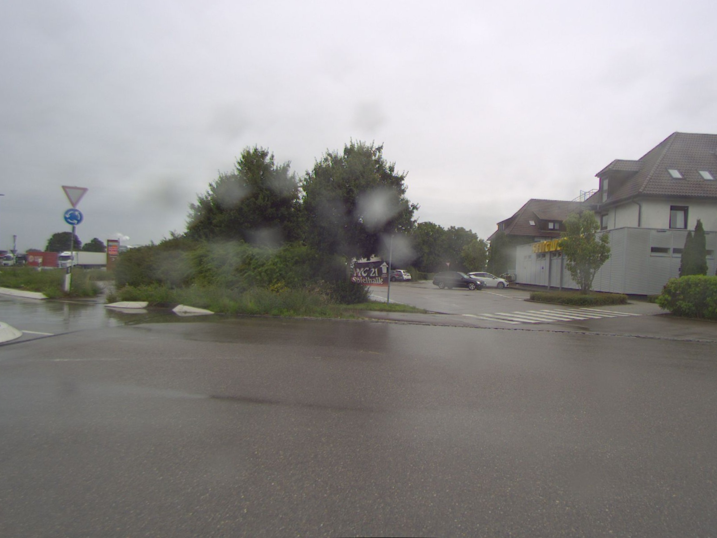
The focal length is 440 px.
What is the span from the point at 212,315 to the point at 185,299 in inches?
42.4

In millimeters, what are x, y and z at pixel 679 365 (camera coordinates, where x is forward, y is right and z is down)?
(6625, 5062, 1467)

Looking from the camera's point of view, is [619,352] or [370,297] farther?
[370,297]

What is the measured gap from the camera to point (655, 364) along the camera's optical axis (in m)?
6.71

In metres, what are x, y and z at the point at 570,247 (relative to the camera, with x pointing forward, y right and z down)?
(20.22, 9.99, -0.99)

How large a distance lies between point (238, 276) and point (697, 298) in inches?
676

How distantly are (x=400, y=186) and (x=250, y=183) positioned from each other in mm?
7072

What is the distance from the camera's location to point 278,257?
18934mm

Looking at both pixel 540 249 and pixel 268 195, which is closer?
pixel 268 195

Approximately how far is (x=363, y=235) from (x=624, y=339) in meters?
9.73

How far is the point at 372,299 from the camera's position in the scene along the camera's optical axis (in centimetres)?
1732

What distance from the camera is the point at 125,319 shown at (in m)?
14.2

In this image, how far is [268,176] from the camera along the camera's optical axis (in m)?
20.6

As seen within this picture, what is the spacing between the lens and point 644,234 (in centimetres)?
2337

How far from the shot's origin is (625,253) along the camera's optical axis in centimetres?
2345

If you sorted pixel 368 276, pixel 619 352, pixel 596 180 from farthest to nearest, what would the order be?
pixel 596 180, pixel 368 276, pixel 619 352

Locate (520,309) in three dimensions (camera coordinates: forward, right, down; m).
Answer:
(15.36, 5.75, 1.37)

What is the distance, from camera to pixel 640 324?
12413mm

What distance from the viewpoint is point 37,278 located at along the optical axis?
54.7ft

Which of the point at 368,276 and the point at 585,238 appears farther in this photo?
the point at 585,238

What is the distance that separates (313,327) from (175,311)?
4369 millimetres

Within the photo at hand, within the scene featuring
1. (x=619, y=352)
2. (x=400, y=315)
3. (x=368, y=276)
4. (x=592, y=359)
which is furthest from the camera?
(x=368, y=276)

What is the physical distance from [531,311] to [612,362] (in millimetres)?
8623
